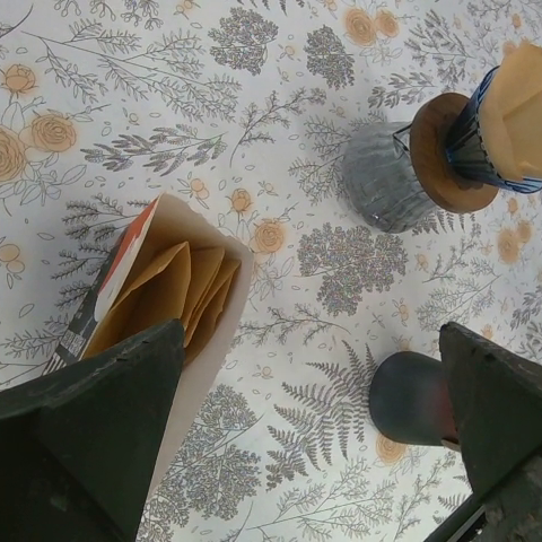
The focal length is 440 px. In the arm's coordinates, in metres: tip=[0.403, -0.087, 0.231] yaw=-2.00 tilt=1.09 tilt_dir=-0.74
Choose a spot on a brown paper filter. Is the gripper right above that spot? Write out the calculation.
Brown paper filter: pixel (534, 113)
Spot straight below the gripper: (217, 332)
Error right in the image: about 0.233 m
Error up in the image: about 0.171 m
Image right, in the arm's axes = (cos(yaw), sin(yaw)) = (cos(-2.00), sin(-2.00)) = (-0.416, -0.909)
Image up, in the arm's axes = (-sin(yaw), cos(yaw)) = (0.909, -0.416)
Move = error right * image right + error up * image up = 0.233 * (-0.416, -0.909) + 0.171 * (0.909, -0.416) = (0.059, -0.283) m
Goal = tip + move = (0.403, -0.087) + (0.059, -0.283) = (0.462, -0.370) m
Length of the move = sqrt(0.059^2 + (-0.283)^2) = 0.289 m
Lined up (within 0.02 m)? 0.289 >= 0.02, so no
